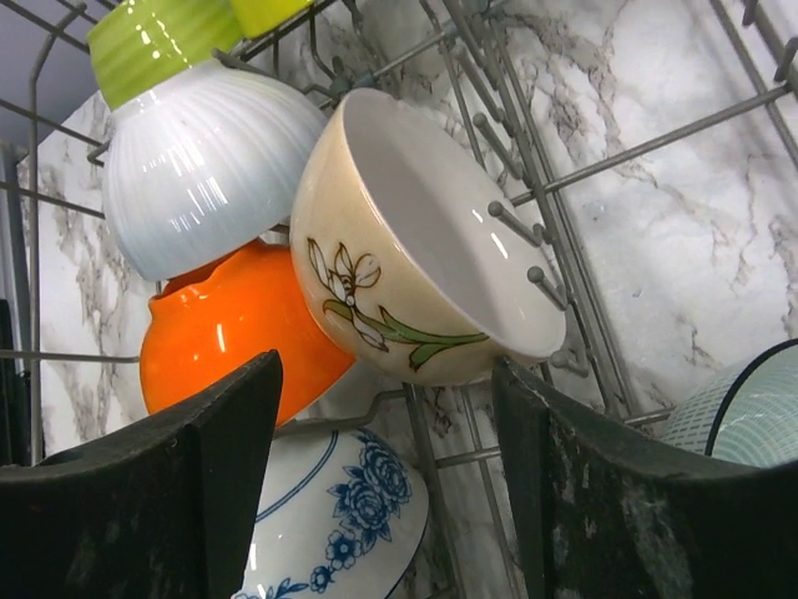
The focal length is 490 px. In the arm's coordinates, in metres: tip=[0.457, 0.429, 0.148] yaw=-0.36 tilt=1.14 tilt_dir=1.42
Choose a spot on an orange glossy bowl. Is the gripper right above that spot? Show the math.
Orange glossy bowl: pixel (237, 308)
Where the gripper would land: (393, 369)
Error right in the image ≈ -0.064 m
Error up in the image ≈ 0.026 m
Image right, in the arm's axes = (cos(yaw), sin(yaw)) = (cos(-0.36), sin(-0.36)) = (0.936, -0.352)
Image up, in the arm's axes = (-sin(yaw), cos(yaw)) = (0.352, 0.936)
Move = error right × image right + error up × image up = -0.064 × (0.936, -0.352) + 0.026 × (0.352, 0.936) = (-0.051, 0.047) m
New position = tip + move = (0.457, 0.429) + (-0.051, 0.047) = (0.406, 0.476) m
Distance to move = √((-0.051)² + 0.047²) = 0.069 m
Lined up (within 0.02 m)? 0.069 ≥ 0.02, so no
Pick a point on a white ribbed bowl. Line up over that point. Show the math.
White ribbed bowl: pixel (208, 152)
Where the gripper would land: (393, 369)
Error right in the image ≈ -0.071 m
Error up in the image ≈ 0.087 m
Image right, in the arm's axes = (cos(yaw), sin(yaw)) = (cos(-0.36), sin(-0.36)) = (0.936, -0.352)
Image up, in the arm's axes = (-sin(yaw), cos(yaw)) = (0.352, 0.936)
Move = error right × image right + error up × image up = -0.071 × (0.936, -0.352) + 0.087 × (0.352, 0.936) = (-0.036, 0.106) m
New position = tip + move = (0.457, 0.429) + (-0.036, 0.106) = (0.421, 0.535) m
Distance to move = √((-0.036)² + 0.106²) = 0.112 m
Lined up to begin with (within 0.02 m)? 0.112 ≥ 0.02, so no
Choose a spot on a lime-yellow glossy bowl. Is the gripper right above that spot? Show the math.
Lime-yellow glossy bowl: pixel (147, 40)
Where the gripper would land: (393, 369)
Error right in the image ≈ -0.154 m
Error up in the image ≈ 0.190 m
Image right, in the arm's axes = (cos(yaw), sin(yaw)) = (cos(-0.36), sin(-0.36)) = (0.936, -0.352)
Image up, in the arm's axes = (-sin(yaw), cos(yaw)) = (0.352, 0.936)
Move = error right × image right + error up × image up = -0.154 × (0.936, -0.352) + 0.190 × (0.352, 0.936) = (-0.077, 0.232) m
New position = tip + move = (0.457, 0.429) + (-0.077, 0.232) = (0.380, 0.661) m
Distance to move = √((-0.077)² + 0.232²) = 0.244 m
Lined up (within 0.02 m)? 0.244 ≥ 0.02, so no
